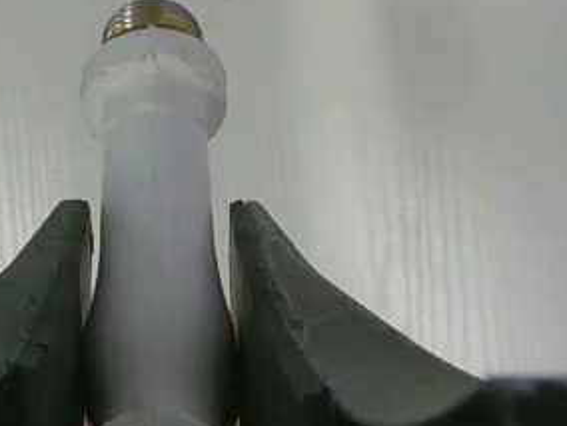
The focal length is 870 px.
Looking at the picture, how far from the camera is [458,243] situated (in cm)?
32.0

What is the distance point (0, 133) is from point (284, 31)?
0.377 feet

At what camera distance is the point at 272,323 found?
0.309 feet

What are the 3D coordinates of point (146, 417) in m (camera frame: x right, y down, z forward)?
(-0.016, 0.024, 0.102)

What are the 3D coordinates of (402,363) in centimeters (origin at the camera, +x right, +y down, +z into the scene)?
(1.0, 1.4, 8.3)

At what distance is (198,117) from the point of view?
15.2 centimetres

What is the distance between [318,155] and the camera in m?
0.318

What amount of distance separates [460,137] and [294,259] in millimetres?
214

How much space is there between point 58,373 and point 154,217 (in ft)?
0.142

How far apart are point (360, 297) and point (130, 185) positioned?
19.6cm

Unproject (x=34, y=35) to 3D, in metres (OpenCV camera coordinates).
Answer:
(-0.096, -0.068, 0.318)

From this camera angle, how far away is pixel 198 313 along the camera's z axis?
0.122 m

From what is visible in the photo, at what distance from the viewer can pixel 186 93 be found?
151 mm

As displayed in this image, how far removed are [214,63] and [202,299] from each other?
53 millimetres

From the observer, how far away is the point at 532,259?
0.319 m

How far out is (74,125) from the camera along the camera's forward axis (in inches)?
12.59

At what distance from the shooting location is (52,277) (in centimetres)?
10.4
